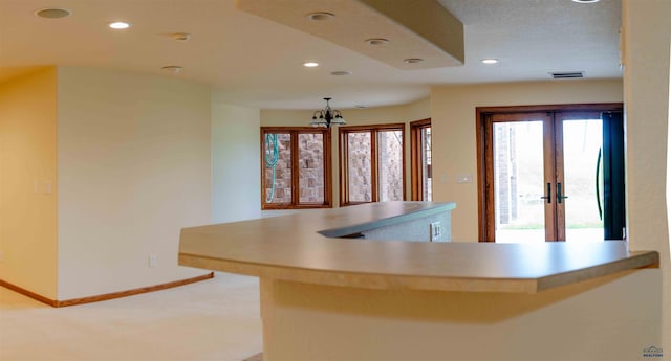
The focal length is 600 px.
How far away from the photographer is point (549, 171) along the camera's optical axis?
7203 millimetres

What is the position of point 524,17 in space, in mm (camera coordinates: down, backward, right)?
(-1097, -4039, 1270)

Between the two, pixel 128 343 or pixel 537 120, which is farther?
pixel 537 120

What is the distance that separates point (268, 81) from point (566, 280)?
5.44 metres

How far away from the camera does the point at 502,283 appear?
1.42 metres

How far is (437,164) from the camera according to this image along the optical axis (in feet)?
24.2

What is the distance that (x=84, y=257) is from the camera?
566cm

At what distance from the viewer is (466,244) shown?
6.49 ft

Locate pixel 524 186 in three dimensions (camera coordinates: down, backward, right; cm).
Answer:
(8, -726, 228)

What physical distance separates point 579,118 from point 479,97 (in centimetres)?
121

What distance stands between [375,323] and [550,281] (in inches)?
24.1

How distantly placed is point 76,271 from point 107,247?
37 cm

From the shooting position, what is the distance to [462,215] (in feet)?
23.9

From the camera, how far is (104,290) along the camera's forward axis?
577cm

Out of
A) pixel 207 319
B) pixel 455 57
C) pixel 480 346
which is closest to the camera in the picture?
pixel 480 346

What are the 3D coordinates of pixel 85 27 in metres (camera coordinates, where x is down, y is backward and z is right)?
(-1.04, -4.09, -1.70)

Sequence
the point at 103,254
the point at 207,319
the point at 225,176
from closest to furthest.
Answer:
the point at 207,319 → the point at 103,254 → the point at 225,176

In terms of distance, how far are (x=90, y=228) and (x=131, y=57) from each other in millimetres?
1725

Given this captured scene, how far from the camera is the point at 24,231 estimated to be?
6.09m

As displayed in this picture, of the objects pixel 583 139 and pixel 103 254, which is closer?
pixel 103 254

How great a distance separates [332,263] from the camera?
5.50 ft

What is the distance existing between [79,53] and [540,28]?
365 centimetres
